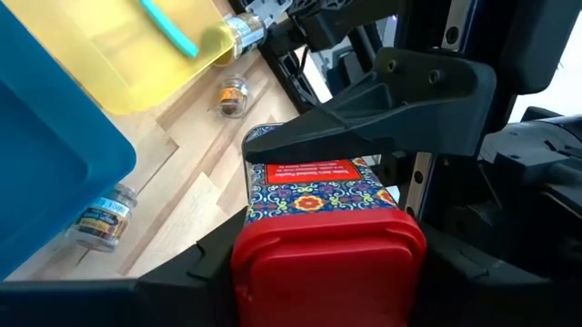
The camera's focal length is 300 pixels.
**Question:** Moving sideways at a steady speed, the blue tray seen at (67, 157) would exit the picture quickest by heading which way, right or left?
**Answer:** left

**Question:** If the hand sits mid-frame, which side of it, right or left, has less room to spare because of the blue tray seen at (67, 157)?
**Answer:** left

